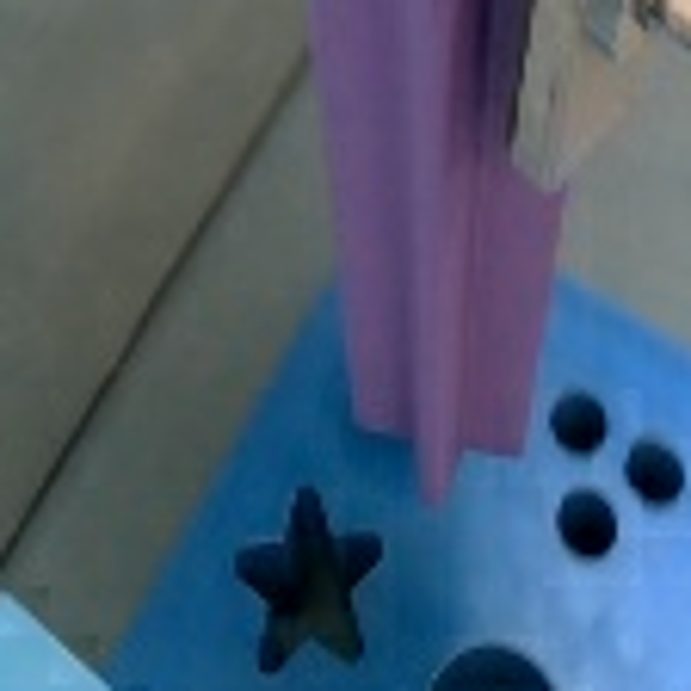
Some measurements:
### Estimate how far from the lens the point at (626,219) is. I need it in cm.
Roughly 41.0 cm from the viewpoint.

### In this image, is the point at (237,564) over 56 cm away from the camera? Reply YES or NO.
NO

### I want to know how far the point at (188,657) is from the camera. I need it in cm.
Approximately 30.0 cm.

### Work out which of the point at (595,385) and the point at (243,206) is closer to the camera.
The point at (595,385) is closest.

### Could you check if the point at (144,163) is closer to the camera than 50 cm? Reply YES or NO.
YES

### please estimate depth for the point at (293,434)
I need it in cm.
32.7 cm, roughly.

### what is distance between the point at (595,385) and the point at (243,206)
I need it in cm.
The distance is about 17.4 cm.

